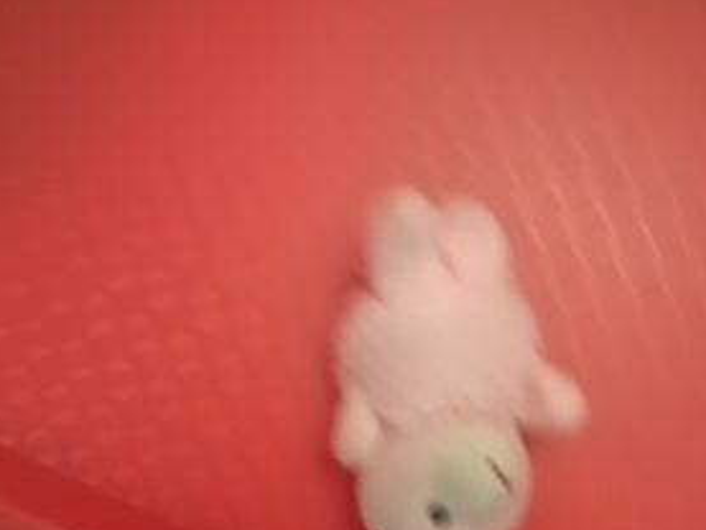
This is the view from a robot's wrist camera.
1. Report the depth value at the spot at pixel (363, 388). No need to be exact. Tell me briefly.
Roughly 17 cm.
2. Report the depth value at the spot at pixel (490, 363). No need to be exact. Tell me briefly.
Roughly 17 cm.
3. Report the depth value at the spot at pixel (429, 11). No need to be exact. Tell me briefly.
Roughly 21 cm.
